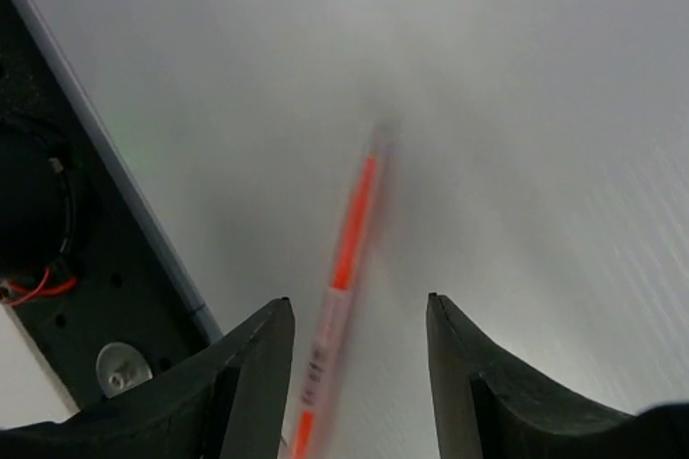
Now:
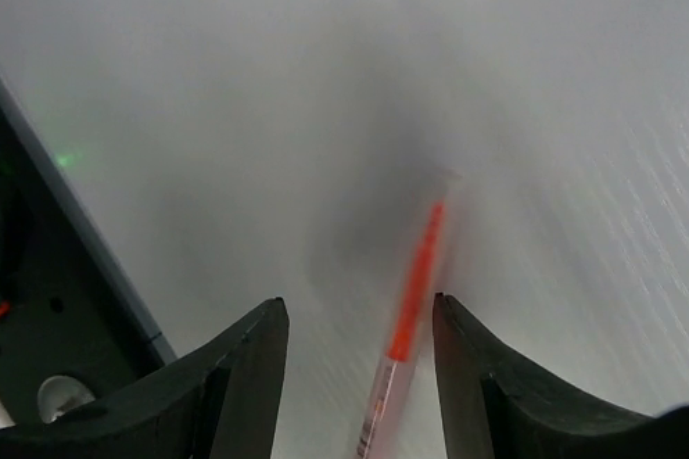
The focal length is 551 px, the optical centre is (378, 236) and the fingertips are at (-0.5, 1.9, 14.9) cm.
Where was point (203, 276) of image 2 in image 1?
[239, 261]
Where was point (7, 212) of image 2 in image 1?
[79, 200]
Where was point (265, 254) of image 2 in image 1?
[292, 243]
